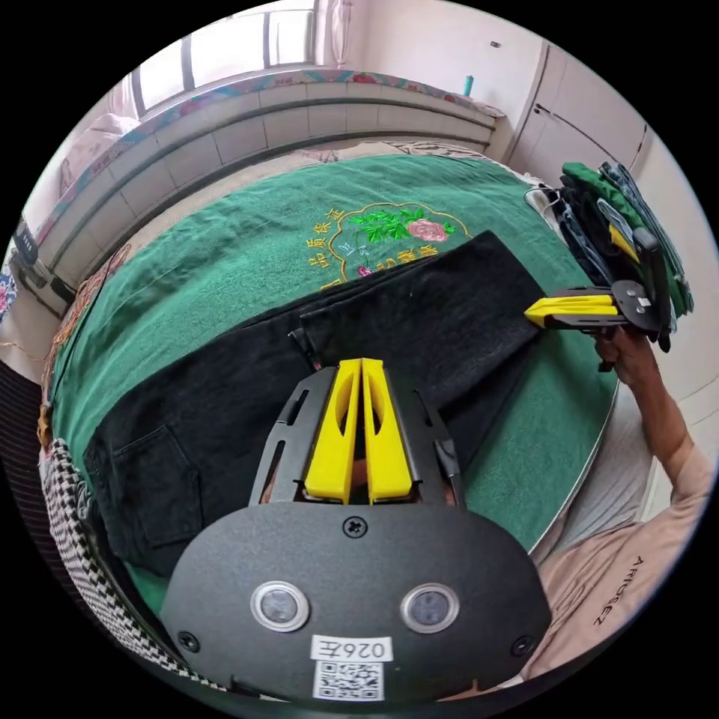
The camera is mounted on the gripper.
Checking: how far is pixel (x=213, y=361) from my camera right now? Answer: 22.9 cm
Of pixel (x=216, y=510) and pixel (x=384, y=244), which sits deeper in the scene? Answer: Pixel (x=384, y=244)
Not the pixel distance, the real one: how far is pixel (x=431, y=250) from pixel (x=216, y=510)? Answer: 51.0 cm
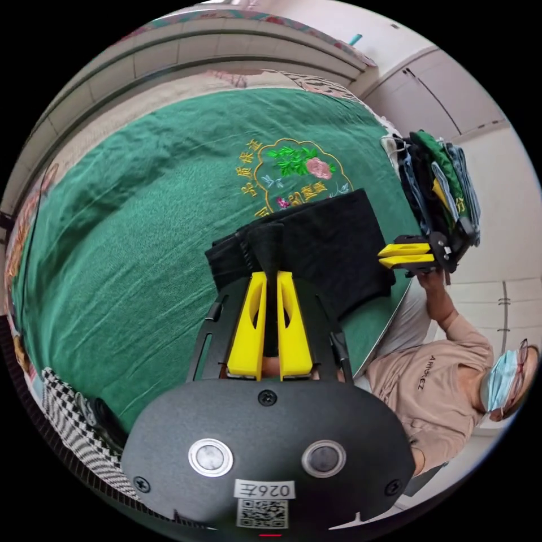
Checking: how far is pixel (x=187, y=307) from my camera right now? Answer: 26.9 cm
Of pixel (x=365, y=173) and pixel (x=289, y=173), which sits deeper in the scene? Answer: Pixel (x=365, y=173)
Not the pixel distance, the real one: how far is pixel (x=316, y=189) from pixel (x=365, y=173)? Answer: 28.9 cm
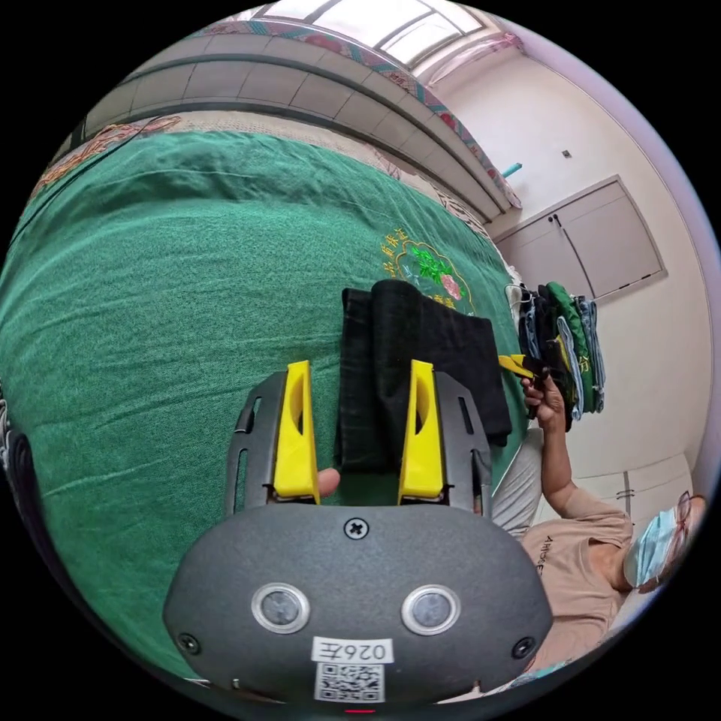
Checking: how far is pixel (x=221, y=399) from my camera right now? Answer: 18.1 cm
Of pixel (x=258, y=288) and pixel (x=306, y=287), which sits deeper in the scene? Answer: Pixel (x=306, y=287)
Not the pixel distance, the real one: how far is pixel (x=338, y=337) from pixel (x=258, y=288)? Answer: 12.0 cm
